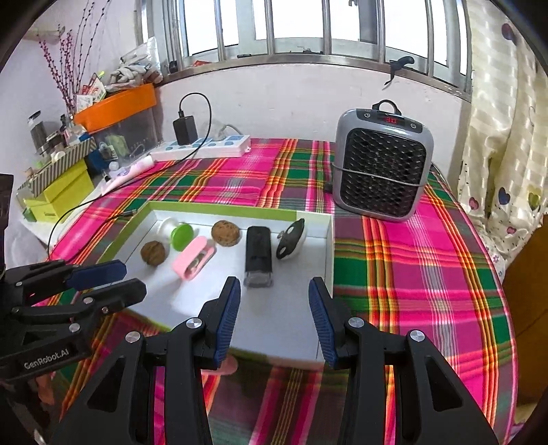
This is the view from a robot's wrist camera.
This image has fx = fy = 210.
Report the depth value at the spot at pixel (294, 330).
Around 15.8 cm.
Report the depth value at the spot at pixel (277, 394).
Around 12.0 cm.
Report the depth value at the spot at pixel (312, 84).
Around 42.1 cm.
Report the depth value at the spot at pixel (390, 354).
Around 6.2 cm.
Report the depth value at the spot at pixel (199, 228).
Around 25.5 cm.
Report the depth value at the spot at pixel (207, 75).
Around 44.4 cm.
